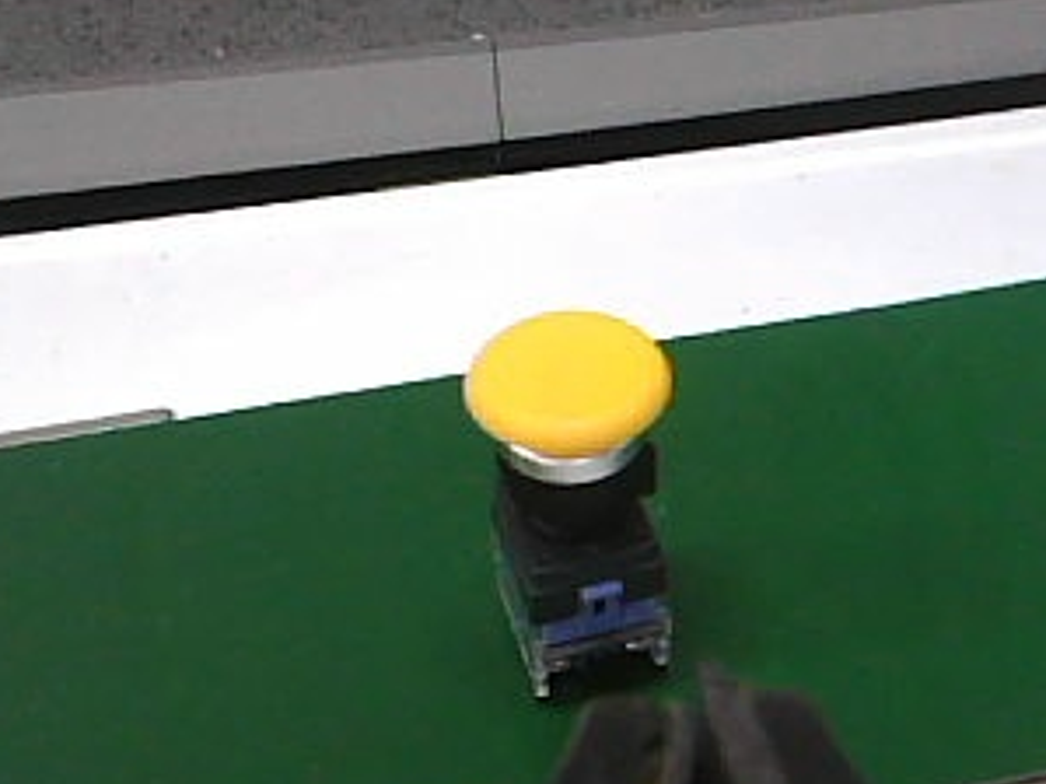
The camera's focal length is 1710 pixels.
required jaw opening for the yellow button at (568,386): 3.7 centimetres.
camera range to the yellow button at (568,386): 31.2 centimetres.
